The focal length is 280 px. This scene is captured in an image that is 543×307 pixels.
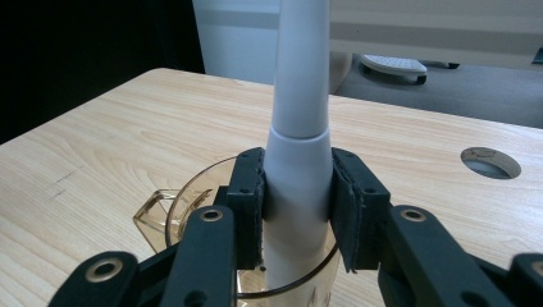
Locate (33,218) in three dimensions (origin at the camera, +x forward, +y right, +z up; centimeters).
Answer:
(25.9, -22.3, -6.1)

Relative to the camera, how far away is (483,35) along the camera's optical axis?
995 mm

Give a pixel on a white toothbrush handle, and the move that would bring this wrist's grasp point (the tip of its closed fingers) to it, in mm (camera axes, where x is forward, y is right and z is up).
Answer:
[299,147], offset (-29, 0, 8)

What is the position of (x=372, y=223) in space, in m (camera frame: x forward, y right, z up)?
(0.072, 0.026, -0.018)

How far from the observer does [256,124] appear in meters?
0.36

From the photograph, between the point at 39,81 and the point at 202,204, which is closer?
the point at 202,204

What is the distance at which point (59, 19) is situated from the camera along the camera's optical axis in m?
1.07

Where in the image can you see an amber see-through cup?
(192, 192)

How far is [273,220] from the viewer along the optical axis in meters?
0.09

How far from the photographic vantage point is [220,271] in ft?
0.17

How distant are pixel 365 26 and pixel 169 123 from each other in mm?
1071

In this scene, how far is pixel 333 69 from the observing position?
1442 mm

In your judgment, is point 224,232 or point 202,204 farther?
point 202,204

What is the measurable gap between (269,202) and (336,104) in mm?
319

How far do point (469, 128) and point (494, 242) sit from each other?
16.0cm

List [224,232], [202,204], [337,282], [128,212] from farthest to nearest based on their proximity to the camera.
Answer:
[128,212] → [337,282] → [202,204] → [224,232]

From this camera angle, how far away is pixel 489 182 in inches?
10.03

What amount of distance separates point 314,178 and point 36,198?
319mm

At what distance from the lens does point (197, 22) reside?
4.861ft
